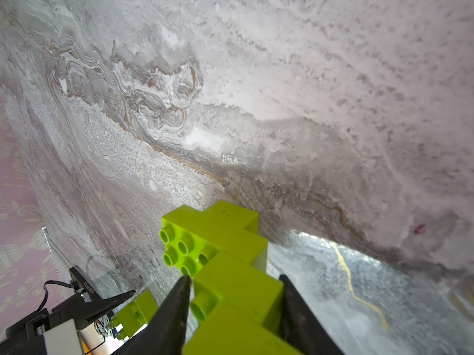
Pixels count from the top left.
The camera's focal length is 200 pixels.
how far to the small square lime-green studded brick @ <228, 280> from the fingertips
20 millimetres
